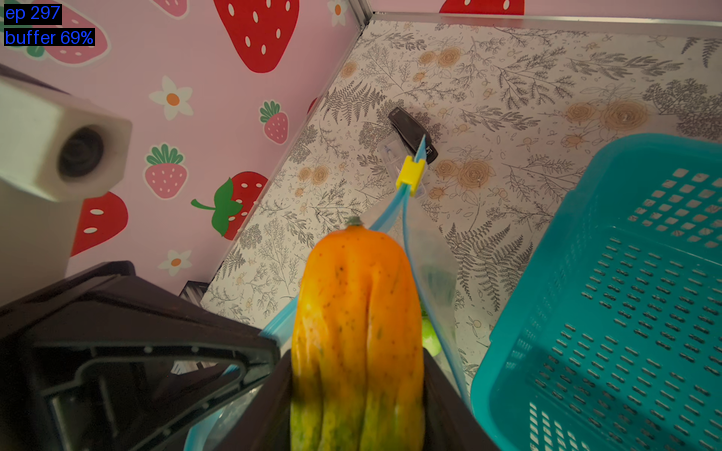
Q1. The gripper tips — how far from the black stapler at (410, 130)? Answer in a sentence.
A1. Right now, the black stapler at (410, 130) is 35 centimetres from the gripper tips.

